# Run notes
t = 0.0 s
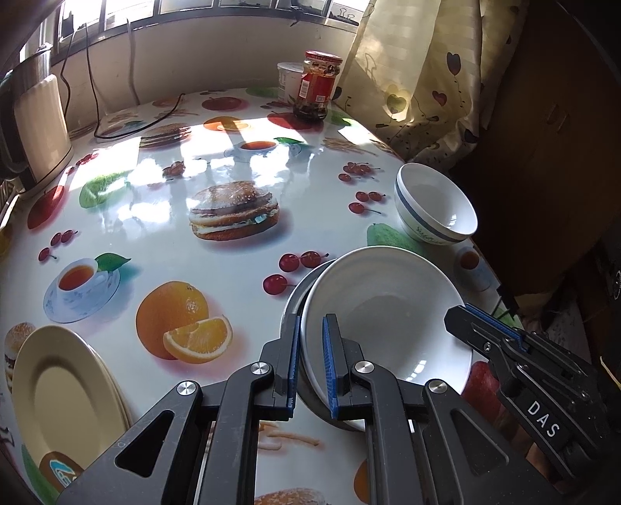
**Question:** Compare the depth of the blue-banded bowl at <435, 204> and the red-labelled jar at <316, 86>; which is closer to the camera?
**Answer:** blue-banded bowl

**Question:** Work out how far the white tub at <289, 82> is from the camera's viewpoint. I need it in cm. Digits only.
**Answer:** 36.9

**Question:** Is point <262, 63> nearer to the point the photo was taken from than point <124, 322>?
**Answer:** Nope.

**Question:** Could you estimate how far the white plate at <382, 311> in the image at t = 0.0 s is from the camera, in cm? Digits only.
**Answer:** 15.0

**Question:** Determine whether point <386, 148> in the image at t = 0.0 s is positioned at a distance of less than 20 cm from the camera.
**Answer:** Nope.

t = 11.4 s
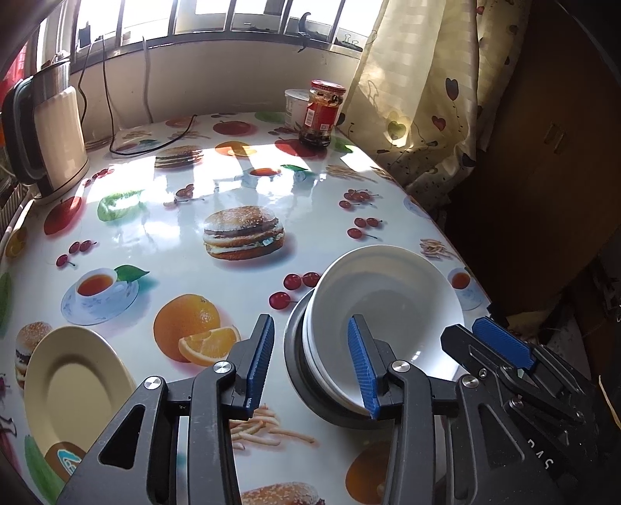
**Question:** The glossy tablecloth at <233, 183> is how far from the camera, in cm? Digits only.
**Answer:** 31.5

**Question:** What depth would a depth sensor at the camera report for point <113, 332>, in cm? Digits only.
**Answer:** 15.7

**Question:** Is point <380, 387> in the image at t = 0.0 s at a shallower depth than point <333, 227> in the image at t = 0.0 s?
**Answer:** Yep.

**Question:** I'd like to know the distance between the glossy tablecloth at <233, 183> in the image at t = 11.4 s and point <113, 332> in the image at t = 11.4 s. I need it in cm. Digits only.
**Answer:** 24.8

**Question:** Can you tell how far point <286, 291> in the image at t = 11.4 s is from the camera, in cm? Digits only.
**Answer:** 23.0

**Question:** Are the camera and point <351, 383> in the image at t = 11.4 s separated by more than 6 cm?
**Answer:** Yep.

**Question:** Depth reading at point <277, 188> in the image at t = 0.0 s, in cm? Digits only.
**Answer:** 26.2

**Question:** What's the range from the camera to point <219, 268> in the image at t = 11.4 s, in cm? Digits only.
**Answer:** 22.9

